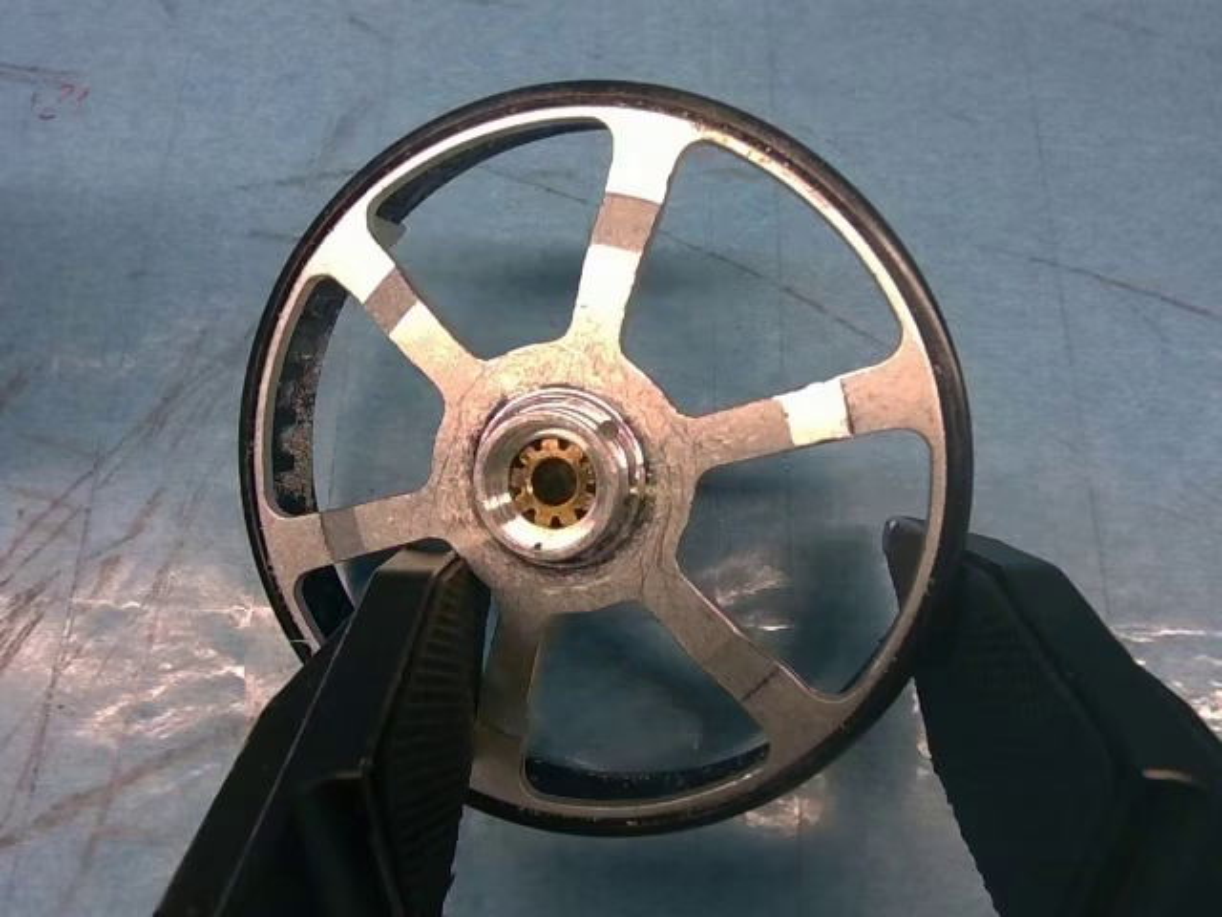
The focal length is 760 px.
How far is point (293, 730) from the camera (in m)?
0.06
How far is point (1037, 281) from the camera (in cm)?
12.6
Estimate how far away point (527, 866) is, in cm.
10.3
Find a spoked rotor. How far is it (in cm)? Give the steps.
Pixel: (608, 449)
Endpoints: (329, 202), (894, 699)
Size in the image = √((894 − 329)² + (699 − 202)²) = 752 px
Actual size ≈ 8.4 cm
Distance from the camera = focal length × actual size ÷ size in the image = 760 × 8.4 ÷ 752 = 8.5 cm
